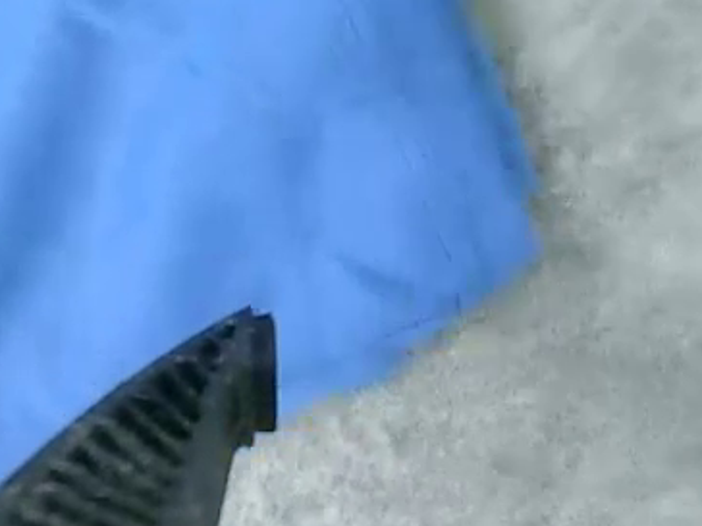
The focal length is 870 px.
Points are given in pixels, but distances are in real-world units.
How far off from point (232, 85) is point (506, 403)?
9.9 cm

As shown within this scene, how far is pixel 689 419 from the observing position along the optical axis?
21.1 centimetres

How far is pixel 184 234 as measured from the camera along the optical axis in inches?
6.84

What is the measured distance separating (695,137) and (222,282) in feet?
0.35

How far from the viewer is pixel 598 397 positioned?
0.685 ft

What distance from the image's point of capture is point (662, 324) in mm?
204

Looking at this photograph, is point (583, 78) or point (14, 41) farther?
point (583, 78)

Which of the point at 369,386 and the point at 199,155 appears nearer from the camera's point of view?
the point at 199,155

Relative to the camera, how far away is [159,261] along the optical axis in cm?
17.5

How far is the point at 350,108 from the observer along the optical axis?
166 mm

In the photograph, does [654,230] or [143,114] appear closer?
[143,114]

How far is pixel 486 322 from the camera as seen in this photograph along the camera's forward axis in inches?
7.99

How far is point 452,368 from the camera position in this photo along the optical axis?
20.6 cm

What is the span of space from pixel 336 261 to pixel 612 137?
0.07m

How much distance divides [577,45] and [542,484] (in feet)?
0.34

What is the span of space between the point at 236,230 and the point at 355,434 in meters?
0.07

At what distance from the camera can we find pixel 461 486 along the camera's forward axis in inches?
8.45

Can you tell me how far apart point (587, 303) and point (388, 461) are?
60mm

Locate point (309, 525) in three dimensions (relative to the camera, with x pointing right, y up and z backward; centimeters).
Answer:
(-1.0, -6.4, -21.6)

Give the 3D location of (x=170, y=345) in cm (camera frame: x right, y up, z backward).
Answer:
(-3.6, -1.7, -17.7)

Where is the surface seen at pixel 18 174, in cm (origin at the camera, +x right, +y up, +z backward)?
(-6.5, 1.7, -17.0)
